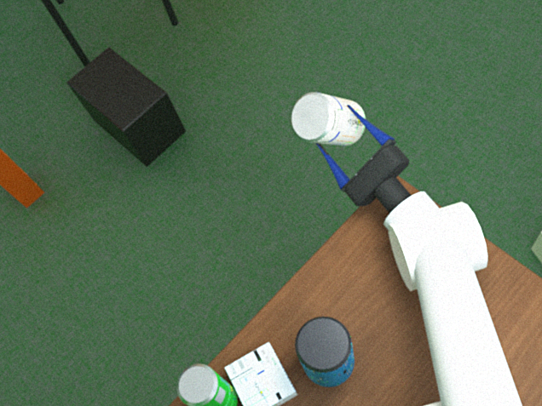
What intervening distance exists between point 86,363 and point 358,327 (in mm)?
1251

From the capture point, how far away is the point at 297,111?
0.939 metres

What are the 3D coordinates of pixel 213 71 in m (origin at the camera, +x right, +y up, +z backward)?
(-0.215, 0.491, -2.350)

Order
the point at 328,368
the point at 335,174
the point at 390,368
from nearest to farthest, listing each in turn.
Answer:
the point at 328,368 → the point at 390,368 → the point at 335,174

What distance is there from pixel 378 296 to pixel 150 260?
123.4cm

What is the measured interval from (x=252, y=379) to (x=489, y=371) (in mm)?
374

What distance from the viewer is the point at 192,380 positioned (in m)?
0.792

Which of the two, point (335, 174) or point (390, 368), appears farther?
point (335, 174)

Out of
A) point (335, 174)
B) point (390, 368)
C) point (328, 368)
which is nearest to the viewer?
point (328, 368)

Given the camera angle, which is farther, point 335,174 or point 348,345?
point 335,174

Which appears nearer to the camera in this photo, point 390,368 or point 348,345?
point 348,345

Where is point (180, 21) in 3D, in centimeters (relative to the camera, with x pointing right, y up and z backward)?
(-35.9, 71.8, -248.8)

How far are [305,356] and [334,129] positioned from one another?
33.0cm

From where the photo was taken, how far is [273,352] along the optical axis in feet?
2.949

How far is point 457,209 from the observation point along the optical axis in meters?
0.851

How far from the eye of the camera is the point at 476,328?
2.197ft

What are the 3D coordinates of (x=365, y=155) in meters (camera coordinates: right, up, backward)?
(0.316, 0.160, -2.094)

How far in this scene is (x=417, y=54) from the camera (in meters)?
2.244

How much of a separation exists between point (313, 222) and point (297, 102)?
3.612 ft

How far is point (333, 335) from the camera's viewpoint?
0.814 m

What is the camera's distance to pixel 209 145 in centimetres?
220.6

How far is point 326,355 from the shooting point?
0.804 metres

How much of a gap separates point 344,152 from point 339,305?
4.001 ft
